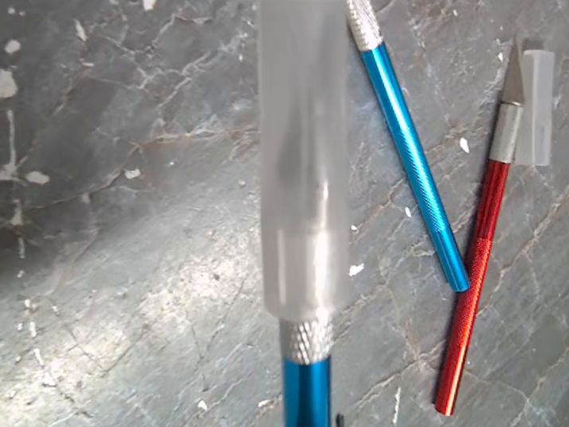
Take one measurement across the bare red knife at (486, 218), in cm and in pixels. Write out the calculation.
Real size ≈ 12.6 cm
Edge pixels: (445, 415), (520, 63)
Apparent size = √((520 − 445)² + (415 − 63)²) = 360 px
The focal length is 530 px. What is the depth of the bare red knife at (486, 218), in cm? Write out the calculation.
Depth = focal length × real size / apparent size = 530 × 12.6 / 360 = 18.6 cm
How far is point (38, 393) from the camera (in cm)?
13.0
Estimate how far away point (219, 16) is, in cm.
13.5
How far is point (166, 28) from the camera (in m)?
0.13
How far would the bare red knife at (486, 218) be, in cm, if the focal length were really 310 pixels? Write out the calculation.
Depth = focal length × real size / apparent size = 310 × 12.6 / 360 = 10.8 cm
